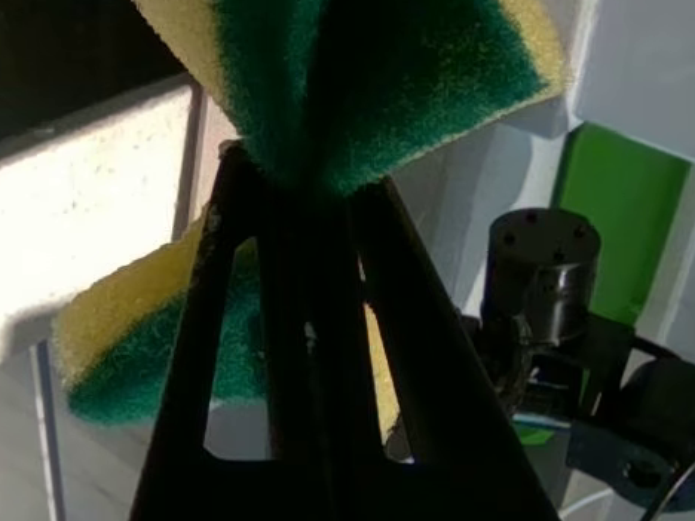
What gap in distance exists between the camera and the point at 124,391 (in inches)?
5.43

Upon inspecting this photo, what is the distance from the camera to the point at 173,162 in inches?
17.69

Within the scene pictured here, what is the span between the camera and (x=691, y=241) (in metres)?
1.160

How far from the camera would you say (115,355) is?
0.454 ft

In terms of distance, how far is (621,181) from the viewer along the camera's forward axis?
0.957 m

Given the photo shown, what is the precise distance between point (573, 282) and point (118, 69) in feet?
0.865

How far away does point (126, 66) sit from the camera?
44.7 cm

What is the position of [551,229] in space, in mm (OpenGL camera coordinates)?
(108, 18, -550)

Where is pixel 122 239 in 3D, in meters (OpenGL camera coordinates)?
(-0.108, 0.010, -0.444)

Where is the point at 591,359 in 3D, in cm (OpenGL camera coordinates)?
(12.9, -5.4, -55.3)

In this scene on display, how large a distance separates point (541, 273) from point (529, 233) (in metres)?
0.031

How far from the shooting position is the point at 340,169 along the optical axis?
11.2cm

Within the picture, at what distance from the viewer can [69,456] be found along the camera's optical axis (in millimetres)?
1088

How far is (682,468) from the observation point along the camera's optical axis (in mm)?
524
